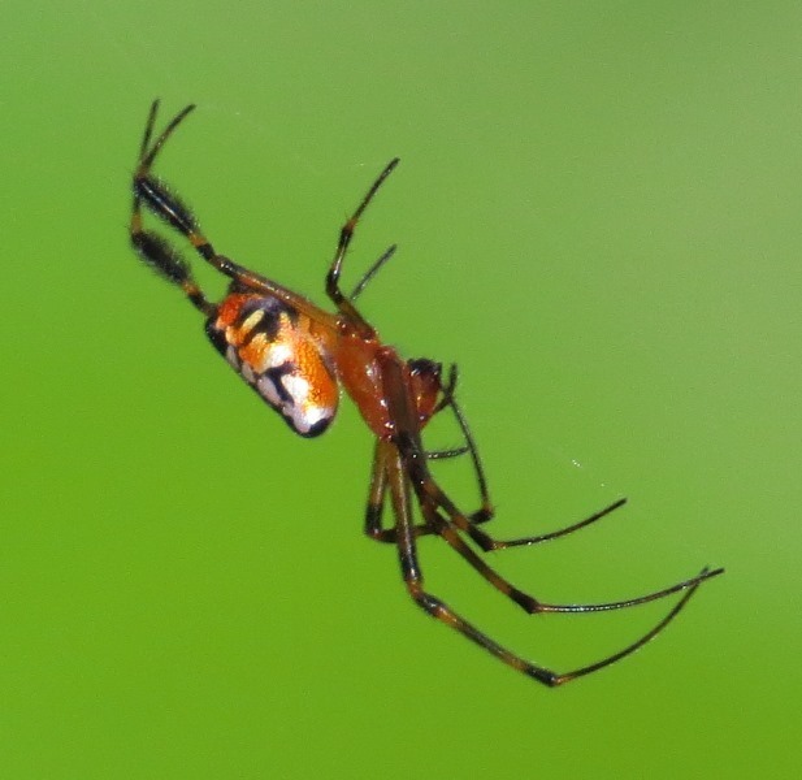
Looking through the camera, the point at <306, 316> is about 6.3 centimeters away.
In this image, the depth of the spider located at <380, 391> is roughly 6.4 centimeters.
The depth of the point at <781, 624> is 8.8 centimeters.
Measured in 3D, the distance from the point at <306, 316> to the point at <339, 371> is 0.3 centimeters.
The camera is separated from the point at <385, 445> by 6.6 centimeters.
